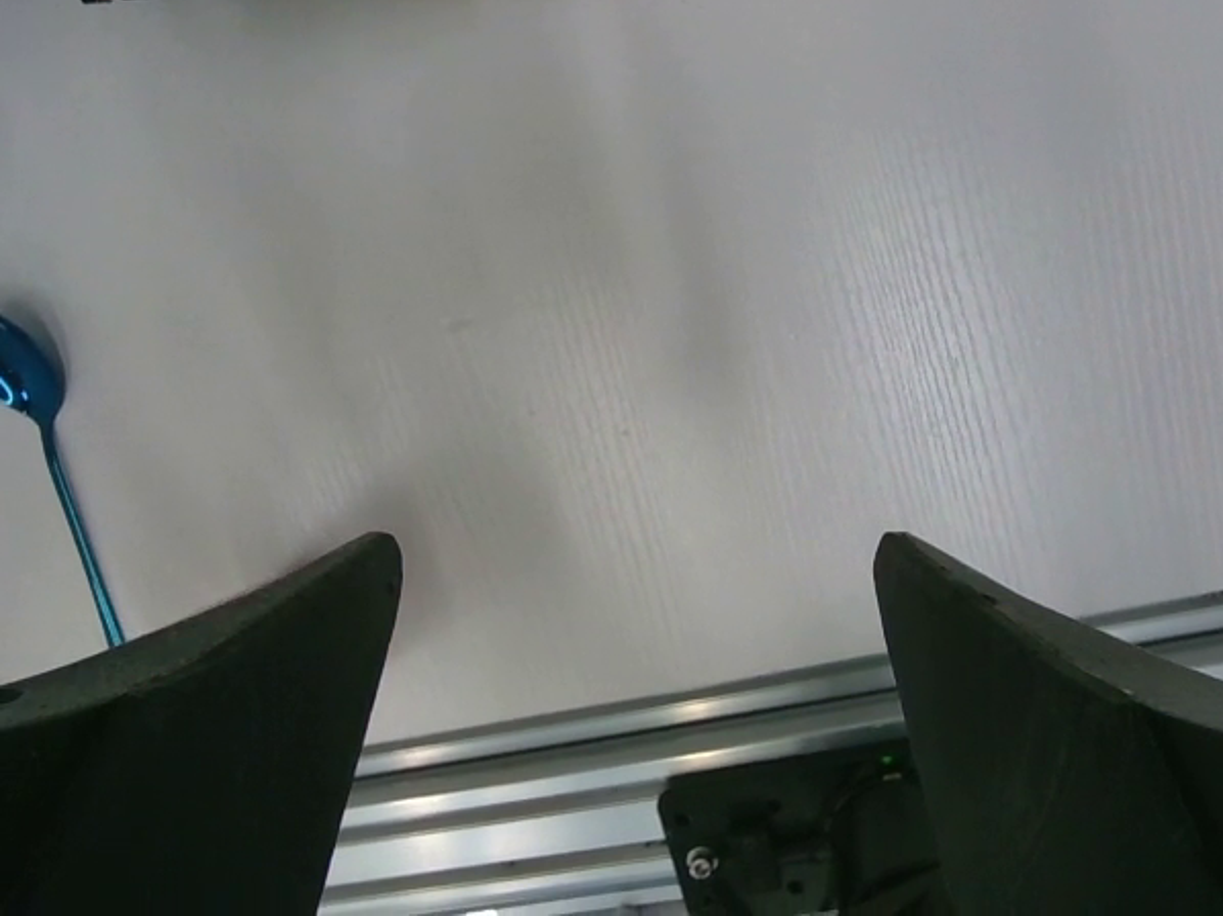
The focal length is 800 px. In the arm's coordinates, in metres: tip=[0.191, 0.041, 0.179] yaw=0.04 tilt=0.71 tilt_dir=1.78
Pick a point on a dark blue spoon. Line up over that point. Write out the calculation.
Dark blue spoon: at (33, 389)
Where the gripper would land: (699, 411)
Error right in the picture ≈ -0.279 m
Error up in the picture ≈ 0.002 m
Picture right, in the arm's axes = (cos(yaw), sin(yaw)) = (cos(0.04), sin(0.04)) = (0.999, 0.040)
Picture up, in the arm's axes = (-sin(yaw), cos(yaw)) = (-0.040, 0.999)
Move = error right × picture right + error up × picture up = -0.279 × (0.999, 0.040) + 0.002 × (-0.040, 0.999) = (-0.279, -0.009) m
New position = tip + move = (0.191, 0.041) + (-0.279, -0.009) = (-0.088, 0.032) m
Length of the move = √((-0.279)² + (-0.009)²) = 0.279 m
Lined up to begin with (within 0.02 m)? 0.279 ≥ 0.02, so no
